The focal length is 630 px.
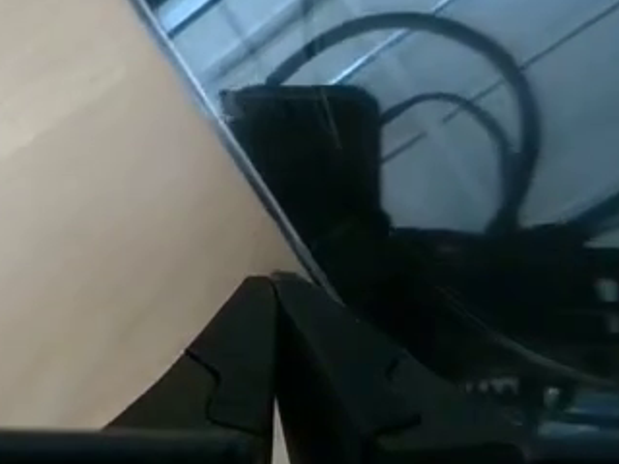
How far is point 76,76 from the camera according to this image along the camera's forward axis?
108 mm

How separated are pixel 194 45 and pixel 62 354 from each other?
63 mm

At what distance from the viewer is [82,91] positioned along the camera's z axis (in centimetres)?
10.9

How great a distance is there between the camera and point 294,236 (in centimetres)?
11.8

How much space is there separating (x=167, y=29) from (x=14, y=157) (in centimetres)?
3.7

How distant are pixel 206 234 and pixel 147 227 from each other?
0.035ft

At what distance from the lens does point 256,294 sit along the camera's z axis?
0.09m

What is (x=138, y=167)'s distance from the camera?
112 mm

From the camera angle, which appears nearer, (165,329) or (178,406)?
(178,406)

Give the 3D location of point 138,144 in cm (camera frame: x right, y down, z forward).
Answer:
(-3.1, -1.6, 11.1)

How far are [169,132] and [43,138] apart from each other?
24mm

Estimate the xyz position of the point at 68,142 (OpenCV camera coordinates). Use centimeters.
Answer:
(-4.4, -1.7, 10.9)

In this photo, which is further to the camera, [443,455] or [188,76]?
[188,76]

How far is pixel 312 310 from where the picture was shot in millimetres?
89

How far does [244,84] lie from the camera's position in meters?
0.12

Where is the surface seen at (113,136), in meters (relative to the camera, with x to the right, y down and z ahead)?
(-0.036, -0.018, 0.110)

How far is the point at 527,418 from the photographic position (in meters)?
0.13

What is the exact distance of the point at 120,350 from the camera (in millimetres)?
114
